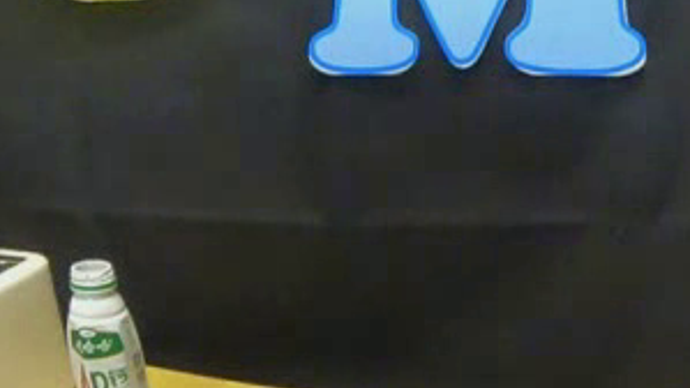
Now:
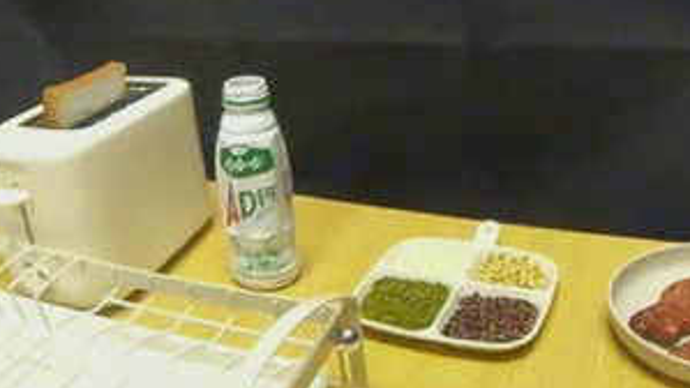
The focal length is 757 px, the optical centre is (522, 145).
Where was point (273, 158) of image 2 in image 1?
[122, 341]
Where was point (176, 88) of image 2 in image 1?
[34, 264]
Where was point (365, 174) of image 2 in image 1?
[229, 350]
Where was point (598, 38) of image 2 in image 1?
[455, 210]
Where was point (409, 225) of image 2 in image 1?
out of view
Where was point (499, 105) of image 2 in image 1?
[358, 279]
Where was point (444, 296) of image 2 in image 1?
out of view
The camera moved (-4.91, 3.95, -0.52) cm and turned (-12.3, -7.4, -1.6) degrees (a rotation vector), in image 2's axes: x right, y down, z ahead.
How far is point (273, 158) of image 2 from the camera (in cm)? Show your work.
Match in image 1: (122, 341)
Lens distortion: too large to triangulate
Estimated depth ≈ 58.5 cm
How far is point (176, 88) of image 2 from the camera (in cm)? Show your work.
Match in image 1: (34, 264)
Lens distortion: too large to triangulate
Estimated depth ≈ 65.3 cm
